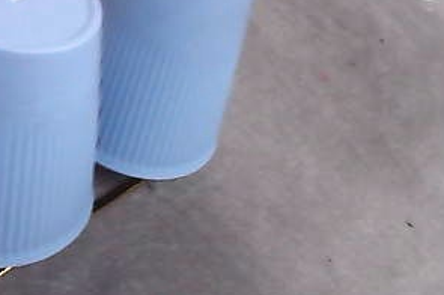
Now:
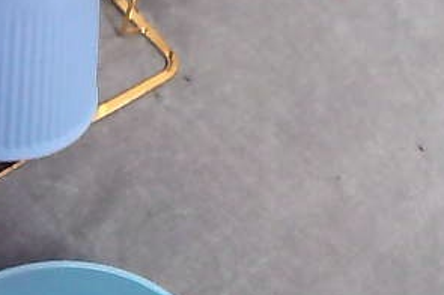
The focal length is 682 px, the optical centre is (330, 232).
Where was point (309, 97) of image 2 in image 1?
[299, 179]
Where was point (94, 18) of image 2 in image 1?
[93, 130]
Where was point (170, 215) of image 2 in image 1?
out of view
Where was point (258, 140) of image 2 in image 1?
[250, 226]
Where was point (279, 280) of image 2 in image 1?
out of view
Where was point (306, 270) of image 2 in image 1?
out of view
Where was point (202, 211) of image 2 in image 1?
out of view
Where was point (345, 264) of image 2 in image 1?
out of view
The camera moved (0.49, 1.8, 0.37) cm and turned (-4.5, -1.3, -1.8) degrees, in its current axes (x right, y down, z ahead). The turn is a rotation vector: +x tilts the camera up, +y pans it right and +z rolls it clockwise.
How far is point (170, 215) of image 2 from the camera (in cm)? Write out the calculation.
Same point in image 1: out of view, so can't triangulate
Depth by eye: about 36.2 cm
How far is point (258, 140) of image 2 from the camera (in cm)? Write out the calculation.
Same point in image 1: (250, 226)
Lens distortion: small
Without the rotation = (250, 226) rotated by (4.5, 1.3, 1.8) degrees = (266, 170)
Parallax in y = 170 - 140 = 30 px
Pixels from centre = 170 - 232 = -62 px
Depth = (focal length * move down - pixels from centre * move ahead) / parallax = (682 * 1.8 - (-62) * 0.37) / 30 = (1227.6 - (-22.94)) / 30 = 1250.54 / 30 = 41.7 cm
